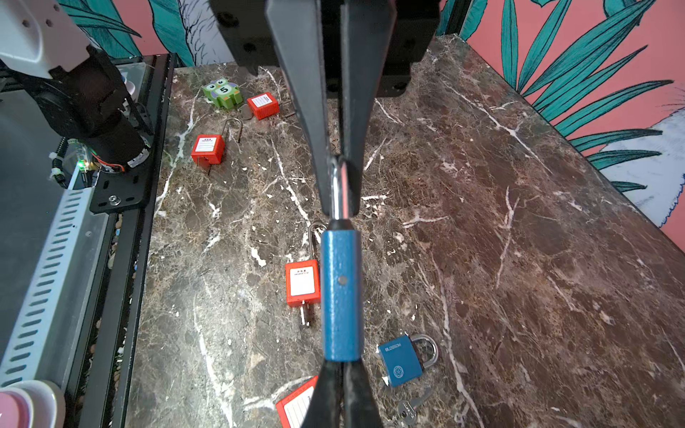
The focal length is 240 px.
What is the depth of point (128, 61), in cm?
53.4
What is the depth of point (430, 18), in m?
0.109
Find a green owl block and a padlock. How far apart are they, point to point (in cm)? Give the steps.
Green owl block: at (222, 92), depth ~ 46.3 cm
Padlock: at (405, 367), depth ~ 24.8 cm
Gap in the image plane ~ 47.2 cm
Depth gap = 46.3 - 24.8 = 21.5 cm
Distance = sqrt(gap in the image plane**2 + depth gap**2) = sqrt(47.2**2 + 21.5**2) = 51.9 cm
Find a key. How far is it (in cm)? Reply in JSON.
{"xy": [407, 406], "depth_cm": 24.2}
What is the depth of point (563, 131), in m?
0.482
